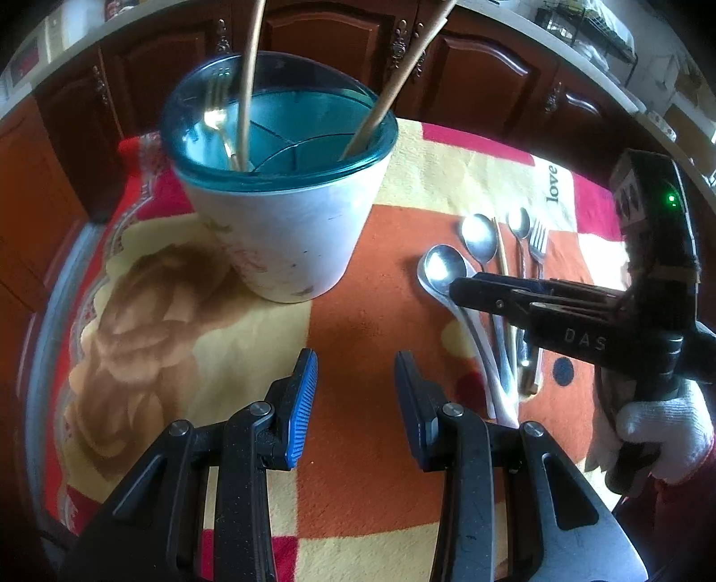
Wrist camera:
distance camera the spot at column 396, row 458 14.9 centimetres
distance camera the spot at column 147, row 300 18.0 centimetres
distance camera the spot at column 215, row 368 16.3 centimetres
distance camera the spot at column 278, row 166 13.9 centimetres
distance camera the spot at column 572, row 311 9.1 centimetres
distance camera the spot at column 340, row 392 16.8 centimetres
